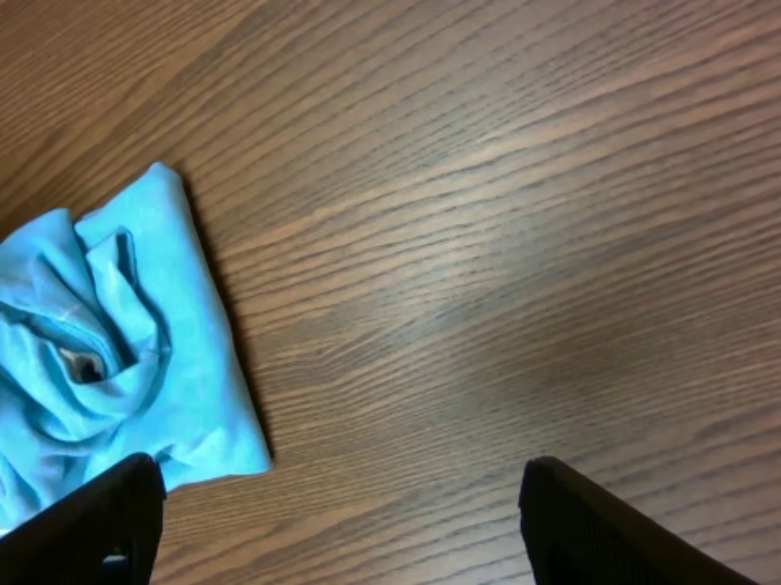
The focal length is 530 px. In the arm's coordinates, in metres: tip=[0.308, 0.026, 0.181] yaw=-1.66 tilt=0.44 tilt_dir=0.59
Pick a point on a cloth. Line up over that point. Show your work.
Cloth: pixel (93, 379)
Where the gripper would land: (443, 326)
Gap right in the picture: about -0.202 m
Gap up in the picture: about -0.039 m
Picture right, in the arm's axes = (cos(yaw), sin(yaw)) = (cos(-1.66), sin(-1.66)) = (-0.089, -0.996)
Picture up, in the arm's axes = (-sin(yaw), cos(yaw)) = (0.996, -0.089)
Move = gap right * picture right + gap up * picture up = -0.202 * (-0.089, -0.996) + (-0.039) * (0.996, -0.089) = (-0.021, 0.205) m
New position = tip + move = (0.308, 0.026) + (-0.021, 0.205) = (0.287, 0.231) m
Distance to move = sqrt((-0.021)^2 + 0.205^2) = 0.206 m
Lined up before the move (within 0.02 m)? 0.206 >= 0.02, so no
